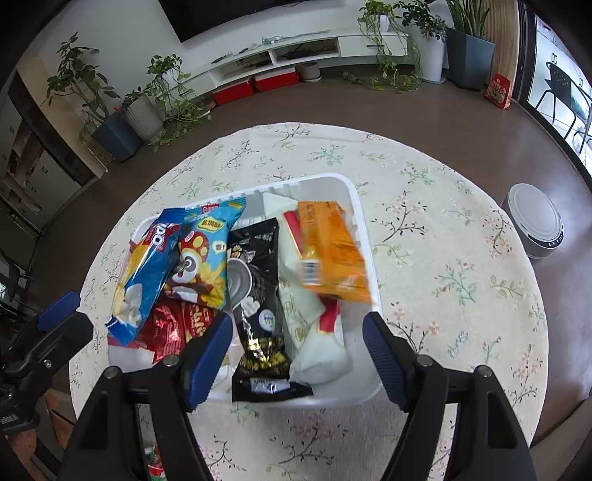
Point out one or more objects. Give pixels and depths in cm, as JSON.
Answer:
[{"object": "table", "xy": [444, 259], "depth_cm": 17.4}]

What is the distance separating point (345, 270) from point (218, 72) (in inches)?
79.37

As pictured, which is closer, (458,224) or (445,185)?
(458,224)

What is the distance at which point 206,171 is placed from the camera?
1.011ft

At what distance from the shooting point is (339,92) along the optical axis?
1246 millimetres

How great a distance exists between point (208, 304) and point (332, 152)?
0.23 m

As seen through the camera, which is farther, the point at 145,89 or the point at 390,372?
the point at 145,89

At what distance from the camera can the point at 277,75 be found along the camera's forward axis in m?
1.38

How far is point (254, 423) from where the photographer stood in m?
0.15

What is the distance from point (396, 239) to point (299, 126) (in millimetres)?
232

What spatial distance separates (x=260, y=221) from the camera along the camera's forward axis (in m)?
0.21

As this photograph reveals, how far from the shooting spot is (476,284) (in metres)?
0.15

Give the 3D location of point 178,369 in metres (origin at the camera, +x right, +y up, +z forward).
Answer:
(-0.043, -0.040, 0.066)

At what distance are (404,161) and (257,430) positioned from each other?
318mm

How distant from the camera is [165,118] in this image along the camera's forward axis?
1591mm

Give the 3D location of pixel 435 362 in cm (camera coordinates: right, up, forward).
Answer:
(5.1, -3.9, 6.6)

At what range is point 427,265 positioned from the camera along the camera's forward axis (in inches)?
6.94
